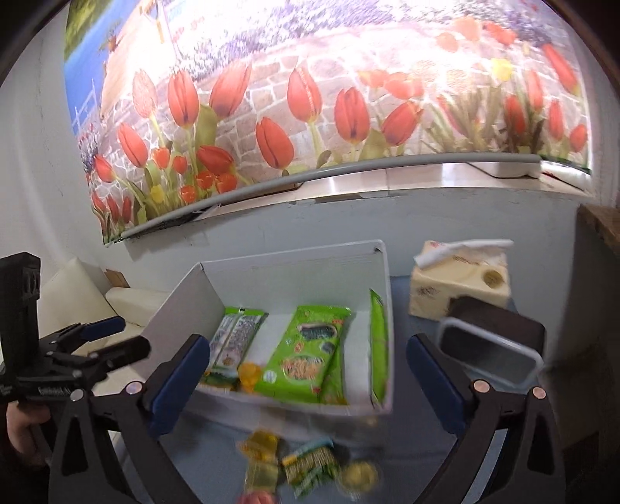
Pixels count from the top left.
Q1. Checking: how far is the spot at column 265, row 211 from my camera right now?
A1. The spot at column 265, row 211 sits about 0.498 m away.

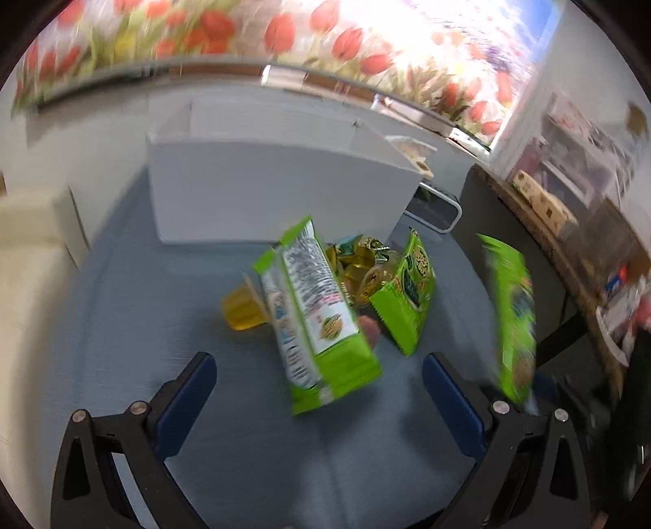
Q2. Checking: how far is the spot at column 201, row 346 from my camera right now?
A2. The spot at column 201, row 346 sits about 0.184 m away.

